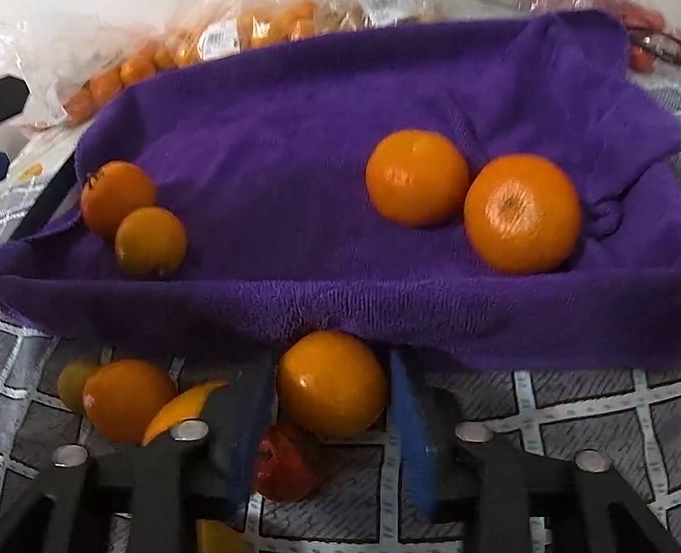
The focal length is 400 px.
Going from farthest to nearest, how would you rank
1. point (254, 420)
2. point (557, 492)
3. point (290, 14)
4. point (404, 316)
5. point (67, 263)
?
point (290, 14), point (67, 263), point (404, 316), point (254, 420), point (557, 492)

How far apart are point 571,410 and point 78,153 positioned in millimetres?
301

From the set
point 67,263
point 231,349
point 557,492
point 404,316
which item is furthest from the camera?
point 67,263

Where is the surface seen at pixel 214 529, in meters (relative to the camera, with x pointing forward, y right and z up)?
(0.094, -0.035, -0.072)

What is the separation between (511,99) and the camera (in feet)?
0.616

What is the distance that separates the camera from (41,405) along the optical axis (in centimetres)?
14.6

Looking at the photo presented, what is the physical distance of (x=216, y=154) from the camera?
0.747 feet

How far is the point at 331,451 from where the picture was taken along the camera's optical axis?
118mm

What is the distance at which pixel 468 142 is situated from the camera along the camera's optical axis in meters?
0.182

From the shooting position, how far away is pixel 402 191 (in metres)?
0.146

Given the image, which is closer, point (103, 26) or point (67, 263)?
point (67, 263)

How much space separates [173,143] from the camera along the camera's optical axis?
0.832ft

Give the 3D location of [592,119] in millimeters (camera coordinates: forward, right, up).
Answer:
(152, 119, 72)

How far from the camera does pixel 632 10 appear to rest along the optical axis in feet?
0.690

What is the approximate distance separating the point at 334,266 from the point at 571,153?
0.124 meters

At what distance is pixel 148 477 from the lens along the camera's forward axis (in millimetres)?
63

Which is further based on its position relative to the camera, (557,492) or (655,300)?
(655,300)

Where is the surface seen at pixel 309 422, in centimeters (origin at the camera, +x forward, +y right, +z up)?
(10.6, -0.8, -4.0)

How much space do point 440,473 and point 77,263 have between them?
0.216 m

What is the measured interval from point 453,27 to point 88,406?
278 millimetres

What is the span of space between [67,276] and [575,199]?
24.6 centimetres
